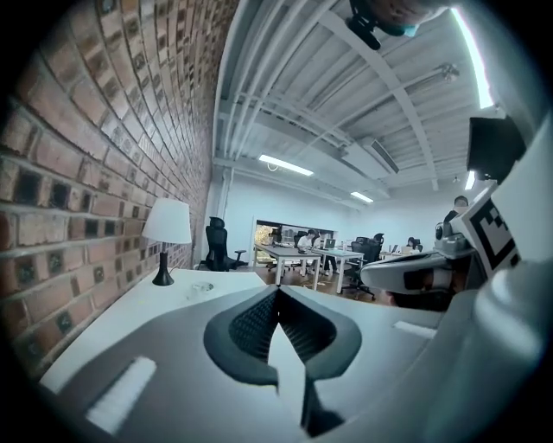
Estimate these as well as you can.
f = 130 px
> Am I right that the tape at pixel 200,287 is closer to the camera than the surface at 375,158, or not? (Y/N)
Y.
> Estimate how far the tape at pixel 200,287 lies from the surface at 174,154 in the physical scene. In cm, please. Reply in plain English.
Estimated: 73 centimetres.
> Which is at a greater distance from the camera, the surface at 288,223 or the surface at 369,283? Reply in plain English.
The farther one is the surface at 288,223.
> The surface at 283,232 or the surface at 201,237: which one is farther away from the camera? Reply in plain English.
The surface at 283,232 is further.
